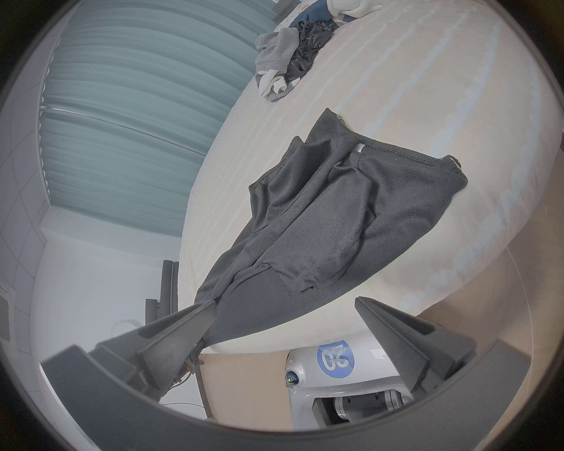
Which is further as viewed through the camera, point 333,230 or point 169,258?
point 169,258

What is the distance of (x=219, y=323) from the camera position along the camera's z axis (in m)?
0.301

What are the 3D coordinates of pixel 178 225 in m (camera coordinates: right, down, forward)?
(-1.712, 0.011, 2.225)

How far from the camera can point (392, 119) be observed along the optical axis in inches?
4.91

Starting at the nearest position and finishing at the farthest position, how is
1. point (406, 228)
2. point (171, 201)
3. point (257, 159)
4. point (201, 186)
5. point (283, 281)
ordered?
1. point (406, 228)
2. point (283, 281)
3. point (257, 159)
4. point (201, 186)
5. point (171, 201)

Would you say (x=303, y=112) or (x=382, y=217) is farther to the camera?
(x=303, y=112)

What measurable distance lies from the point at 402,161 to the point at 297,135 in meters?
0.193

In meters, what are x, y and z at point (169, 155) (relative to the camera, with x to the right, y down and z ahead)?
(-1.252, -0.777, 1.362)

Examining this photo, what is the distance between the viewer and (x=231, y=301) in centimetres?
27.4

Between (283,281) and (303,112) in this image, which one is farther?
(303,112)

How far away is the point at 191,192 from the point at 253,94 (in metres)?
1.274

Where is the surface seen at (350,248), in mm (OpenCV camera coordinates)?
(61, 21, 126)

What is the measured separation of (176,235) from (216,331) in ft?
8.773

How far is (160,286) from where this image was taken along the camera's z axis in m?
1.829

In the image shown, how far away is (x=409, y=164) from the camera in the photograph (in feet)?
0.333

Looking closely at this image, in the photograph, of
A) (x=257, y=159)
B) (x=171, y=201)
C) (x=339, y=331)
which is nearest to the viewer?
(x=339, y=331)

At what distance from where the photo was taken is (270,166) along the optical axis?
0.294 metres

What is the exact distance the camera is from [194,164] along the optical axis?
1.552m

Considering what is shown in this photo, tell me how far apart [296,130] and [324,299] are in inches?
10.92

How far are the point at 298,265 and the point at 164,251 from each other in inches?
107.84

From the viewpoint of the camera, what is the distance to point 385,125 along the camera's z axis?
0.131m

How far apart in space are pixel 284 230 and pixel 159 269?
2.678m

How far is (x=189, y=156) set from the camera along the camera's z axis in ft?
4.814
